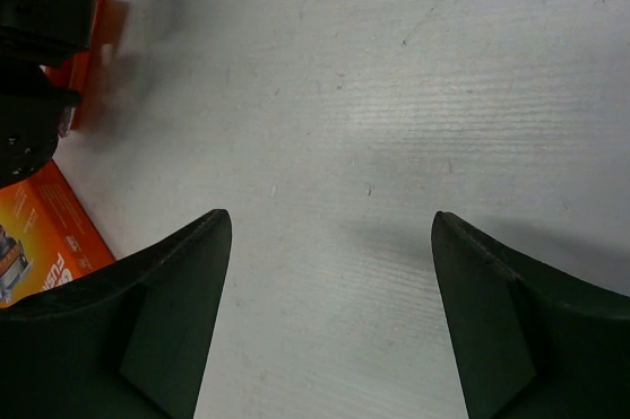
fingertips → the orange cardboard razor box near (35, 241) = 0.247m
